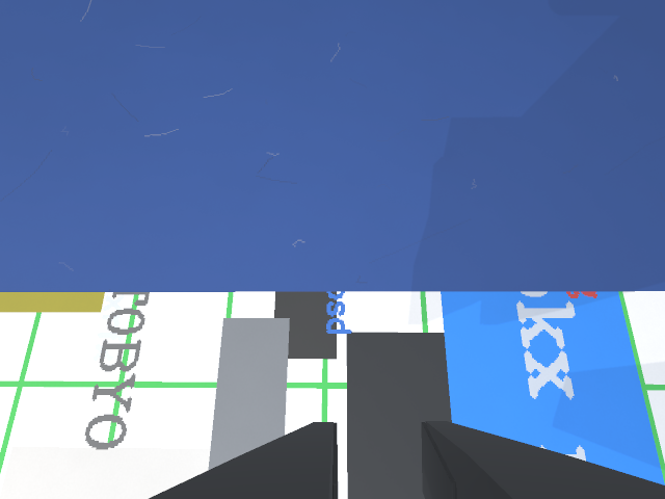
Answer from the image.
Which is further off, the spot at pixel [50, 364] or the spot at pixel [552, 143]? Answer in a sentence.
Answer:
The farther one is the spot at pixel [552, 143].
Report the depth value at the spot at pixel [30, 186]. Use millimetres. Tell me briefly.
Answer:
Depth: 212 millimeters.
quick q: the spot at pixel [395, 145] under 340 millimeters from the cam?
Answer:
Yes
